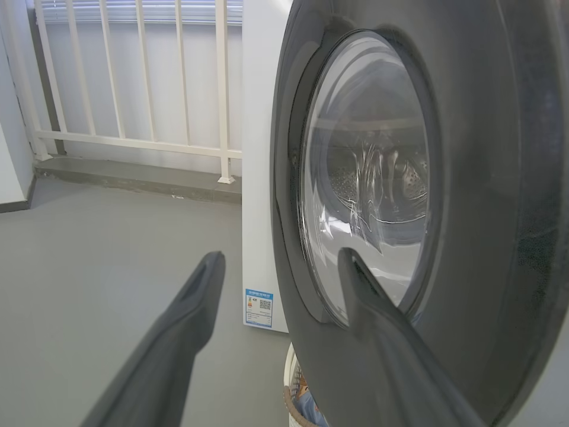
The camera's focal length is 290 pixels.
From the viewpoint of this photo, point (x=67, y=106) is one hundred forty-three centimetres away.
The camera is separated from the white railing located at (x=147, y=89) by one hundred twenty-eight centimetres.
The distance between the lens and point (x=228, y=117) is one hundred twenty-three centimetres.
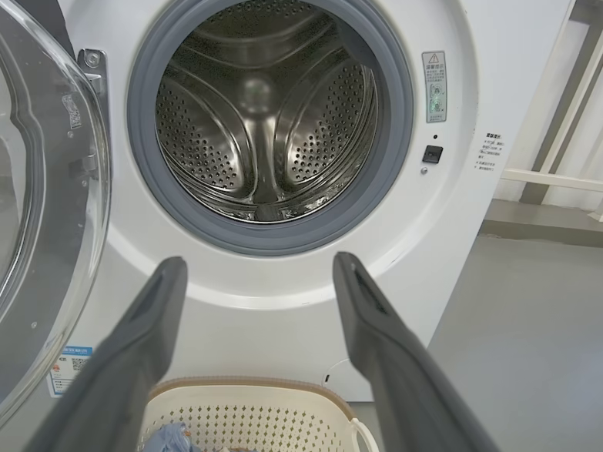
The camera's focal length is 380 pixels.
From the viewpoint of this photo, point (x=571, y=313) is one hundred three centimetres away.
The camera is separated from point (x=588, y=38) by one hundred nineteen centimetres.
The distance between the lens and point (x=185, y=436) is forty-eight centimetres.
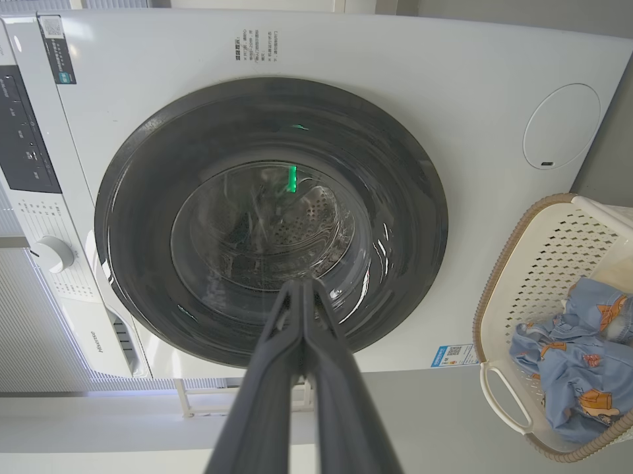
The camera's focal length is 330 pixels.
From the viewpoint of this photo, the knob located at (x=52, y=253) is forty-one centimetres away.
The camera is separated from the door located at (x=399, y=197) by forty centimetres.
The distance between the lens and point (x=376, y=178) is thirty-nine centimetres.
